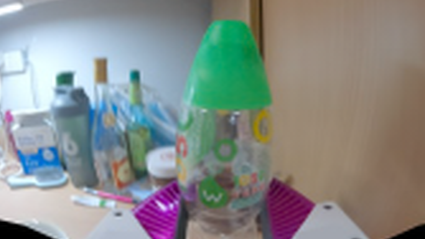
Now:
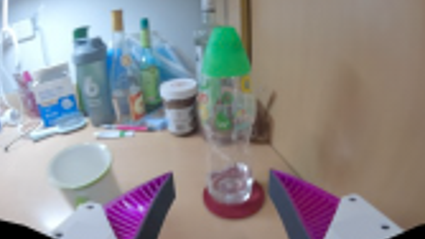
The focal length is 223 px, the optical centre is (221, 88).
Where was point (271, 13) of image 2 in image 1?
[291, 73]
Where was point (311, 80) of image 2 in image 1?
[348, 171]
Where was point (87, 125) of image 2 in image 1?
[67, 184]
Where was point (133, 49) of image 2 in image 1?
[122, 104]
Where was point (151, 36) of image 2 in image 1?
[142, 92]
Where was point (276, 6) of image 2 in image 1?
[299, 63]
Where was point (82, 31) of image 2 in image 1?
[67, 77]
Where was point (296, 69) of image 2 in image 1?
[326, 154]
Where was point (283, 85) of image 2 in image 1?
[305, 170]
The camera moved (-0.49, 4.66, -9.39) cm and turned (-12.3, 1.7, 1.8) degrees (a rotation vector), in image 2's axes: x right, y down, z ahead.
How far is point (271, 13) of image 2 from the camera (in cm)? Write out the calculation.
Same point in image 1: (291, 73)
Lens distortion: small
With the camera's turn undone = (291, 73) rotated by (12.3, -1.7, -1.8) degrees = (285, 22)
Parallax in x = 285 − 271 = 14 px
Pixels from centre = 285 − 221 = 64 px
Depth = (focal length × move right − pixels from centre × move ahead) / parallax = (223 × (-0.49) − 64 × (-9.39)) / 14 = (-109.27 − (-600.96)) / 14 = 491.69 / 14 = 35.1 cm
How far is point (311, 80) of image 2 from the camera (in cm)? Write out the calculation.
Same point in image 1: (348, 171)
Lens distortion: too large to triangulate
Depth by eye ≈ 28.6 cm
